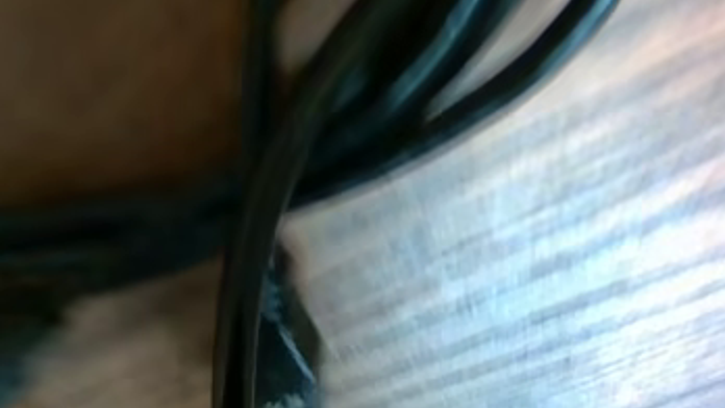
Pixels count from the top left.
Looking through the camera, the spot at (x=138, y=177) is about 9 centimetres away.
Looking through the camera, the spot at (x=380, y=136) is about 9 centimetres away.
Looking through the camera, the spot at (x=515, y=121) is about 10 centimetres away.
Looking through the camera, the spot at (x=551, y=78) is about 9 centimetres away.
